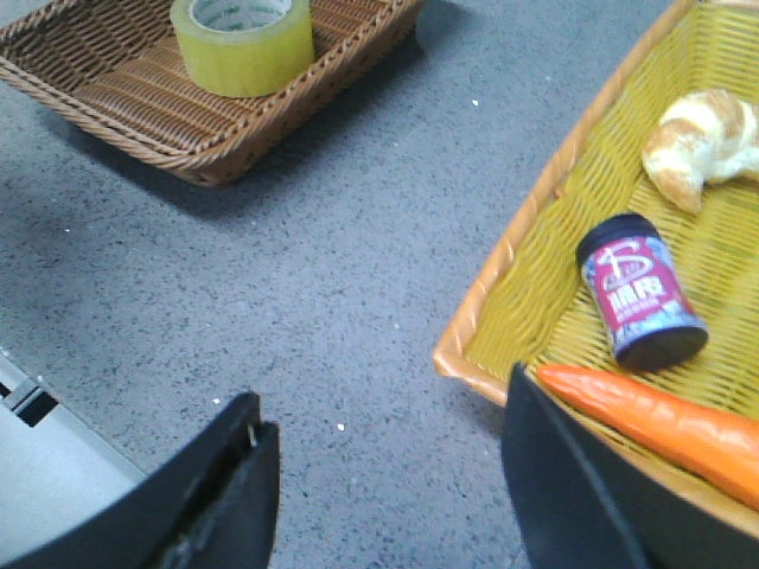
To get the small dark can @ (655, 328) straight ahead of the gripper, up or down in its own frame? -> Down.
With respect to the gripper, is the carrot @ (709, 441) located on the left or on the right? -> Right.
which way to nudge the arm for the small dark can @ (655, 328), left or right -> Right.
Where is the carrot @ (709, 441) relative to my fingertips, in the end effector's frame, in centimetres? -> Right: 15.0 centimetres, down: 9.8 centimetres, forward: 13.0 centimetres.
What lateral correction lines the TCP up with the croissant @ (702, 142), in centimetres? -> Right: 20.5 centimetres.
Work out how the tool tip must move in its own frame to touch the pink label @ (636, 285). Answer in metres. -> Right: 0.133 metres, down: 0.045 metres, forward: 0.191 metres.
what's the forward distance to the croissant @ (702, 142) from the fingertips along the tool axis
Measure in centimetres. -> 28.7 centimetres.
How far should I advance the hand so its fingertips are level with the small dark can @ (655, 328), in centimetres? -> 16.7 centimetres.
